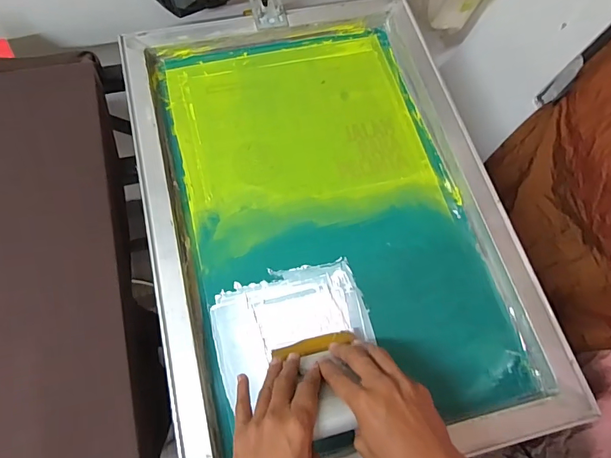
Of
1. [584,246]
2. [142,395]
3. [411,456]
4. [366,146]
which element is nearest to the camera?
[411,456]

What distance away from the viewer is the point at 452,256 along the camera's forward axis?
1.890ft

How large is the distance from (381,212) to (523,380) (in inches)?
10.54

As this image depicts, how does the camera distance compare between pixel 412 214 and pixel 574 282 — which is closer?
pixel 412 214

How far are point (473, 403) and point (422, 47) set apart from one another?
20.54 inches

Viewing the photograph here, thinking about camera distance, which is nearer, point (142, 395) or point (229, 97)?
point (142, 395)

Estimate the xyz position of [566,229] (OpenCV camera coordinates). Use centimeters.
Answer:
(44.9, 0.0, 76.3)

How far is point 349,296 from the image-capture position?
537mm

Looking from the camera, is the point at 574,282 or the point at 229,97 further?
the point at 574,282

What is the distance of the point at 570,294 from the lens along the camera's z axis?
74.3cm

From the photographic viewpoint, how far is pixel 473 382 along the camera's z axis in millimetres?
518

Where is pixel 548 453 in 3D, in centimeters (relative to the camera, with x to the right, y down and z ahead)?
(40.3, 37.6, 72.8)

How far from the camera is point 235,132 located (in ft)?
1.993

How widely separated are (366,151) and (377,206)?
8.9 cm

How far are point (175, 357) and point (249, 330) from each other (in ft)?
0.305

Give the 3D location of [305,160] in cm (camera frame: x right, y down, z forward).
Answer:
(-0.2, -9.9, 60.1)

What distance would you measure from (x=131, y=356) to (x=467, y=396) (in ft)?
1.337

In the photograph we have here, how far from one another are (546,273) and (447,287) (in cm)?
33.8

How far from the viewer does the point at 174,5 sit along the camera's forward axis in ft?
2.044

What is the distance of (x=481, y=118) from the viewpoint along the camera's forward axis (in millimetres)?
934

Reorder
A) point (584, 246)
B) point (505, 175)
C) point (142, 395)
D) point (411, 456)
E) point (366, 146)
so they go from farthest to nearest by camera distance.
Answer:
point (505, 175)
point (584, 246)
point (366, 146)
point (142, 395)
point (411, 456)

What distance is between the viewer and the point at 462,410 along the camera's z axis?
19.82 inches

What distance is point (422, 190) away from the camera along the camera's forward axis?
602 mm
